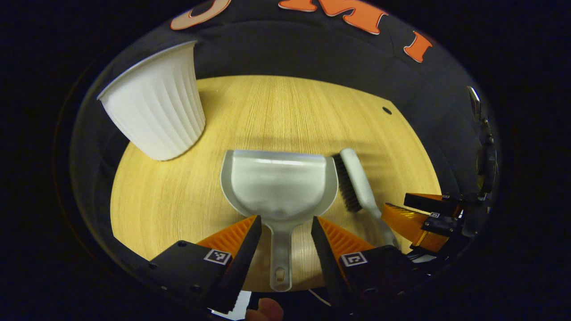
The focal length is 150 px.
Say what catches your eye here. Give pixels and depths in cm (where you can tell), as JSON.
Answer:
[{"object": "white ribbed garbage bin", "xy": [154, 102]}, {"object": "small broom", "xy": [361, 189]}, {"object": "dustpan", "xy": [280, 183], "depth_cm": 27.1}, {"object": "counter", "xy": [285, 111], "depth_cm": 39.4}]

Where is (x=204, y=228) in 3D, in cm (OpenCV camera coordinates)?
(-14.8, 13.8, 20.8)

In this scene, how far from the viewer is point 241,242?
0.10 m

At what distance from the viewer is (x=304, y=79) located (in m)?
0.55

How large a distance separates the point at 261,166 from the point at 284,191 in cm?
7.2

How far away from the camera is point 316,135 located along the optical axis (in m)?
0.36

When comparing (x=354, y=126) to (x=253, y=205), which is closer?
(x=253, y=205)

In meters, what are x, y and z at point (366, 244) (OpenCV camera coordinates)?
(0.070, 0.080, 0.088)

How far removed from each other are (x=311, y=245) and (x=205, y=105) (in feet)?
1.68

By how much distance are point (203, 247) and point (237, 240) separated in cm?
3.2

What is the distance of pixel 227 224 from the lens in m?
0.22

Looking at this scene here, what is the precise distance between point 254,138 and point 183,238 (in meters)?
0.30

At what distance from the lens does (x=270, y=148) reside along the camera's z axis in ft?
1.05

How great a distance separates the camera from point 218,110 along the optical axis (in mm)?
367

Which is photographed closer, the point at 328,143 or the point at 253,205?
the point at 253,205

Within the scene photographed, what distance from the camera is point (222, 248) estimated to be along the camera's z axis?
0.09 m

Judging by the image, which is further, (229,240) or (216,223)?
(216,223)

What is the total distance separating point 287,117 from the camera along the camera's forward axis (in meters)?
0.38
